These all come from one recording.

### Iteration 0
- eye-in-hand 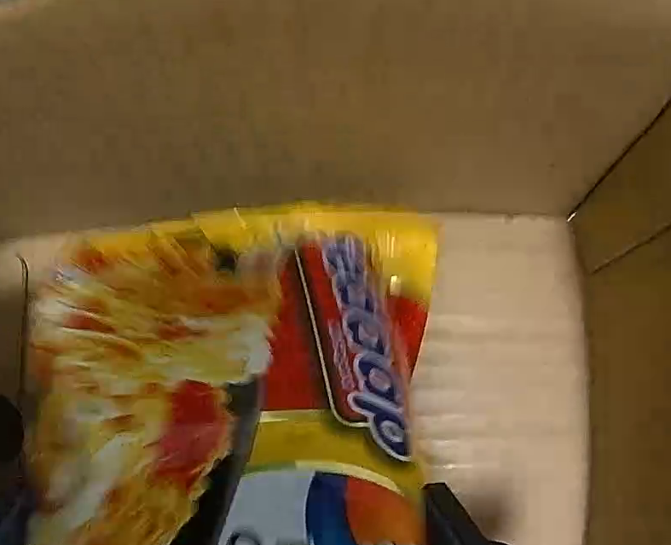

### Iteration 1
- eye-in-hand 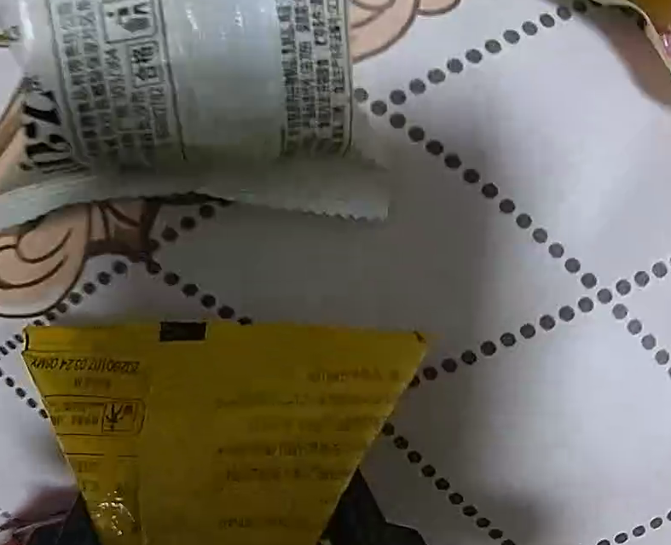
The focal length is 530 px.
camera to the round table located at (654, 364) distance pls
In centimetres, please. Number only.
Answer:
10.9
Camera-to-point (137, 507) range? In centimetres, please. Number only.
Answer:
7.7
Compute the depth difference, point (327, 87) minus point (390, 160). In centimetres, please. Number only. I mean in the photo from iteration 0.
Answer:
-3.1
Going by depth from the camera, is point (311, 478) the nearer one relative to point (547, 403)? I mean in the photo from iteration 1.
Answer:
Yes
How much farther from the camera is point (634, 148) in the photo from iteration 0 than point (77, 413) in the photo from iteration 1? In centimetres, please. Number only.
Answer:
5.6
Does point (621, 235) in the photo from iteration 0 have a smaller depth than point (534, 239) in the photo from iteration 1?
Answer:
No
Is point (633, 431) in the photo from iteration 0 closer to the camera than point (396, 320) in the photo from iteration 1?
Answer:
No
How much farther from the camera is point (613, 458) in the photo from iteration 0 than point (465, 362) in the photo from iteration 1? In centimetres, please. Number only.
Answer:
2.7
